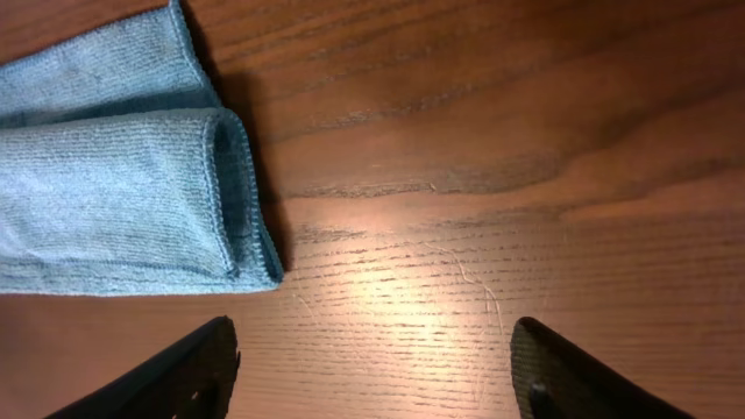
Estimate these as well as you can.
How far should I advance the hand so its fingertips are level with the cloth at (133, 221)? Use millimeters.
84 mm
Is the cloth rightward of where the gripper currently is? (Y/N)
N
